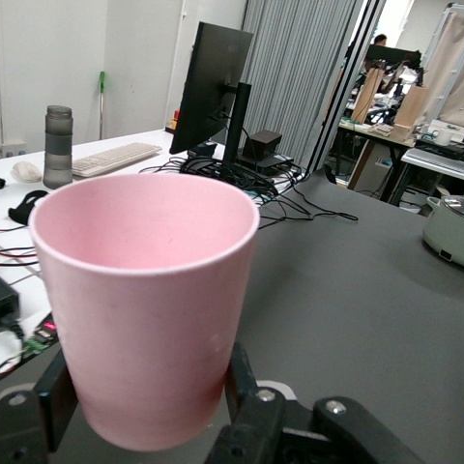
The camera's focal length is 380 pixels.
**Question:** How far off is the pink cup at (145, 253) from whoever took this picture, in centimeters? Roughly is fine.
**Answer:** I'd say 16 cm.

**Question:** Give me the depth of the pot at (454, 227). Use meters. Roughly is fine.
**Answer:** Approximately 1.00 m.

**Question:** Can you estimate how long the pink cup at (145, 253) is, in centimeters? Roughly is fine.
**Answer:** Estimated 10 cm.

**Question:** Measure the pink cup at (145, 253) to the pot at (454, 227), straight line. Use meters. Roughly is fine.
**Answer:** Looks like 1.13 m.

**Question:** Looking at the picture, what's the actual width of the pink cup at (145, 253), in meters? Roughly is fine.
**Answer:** Around 0.06 m across.

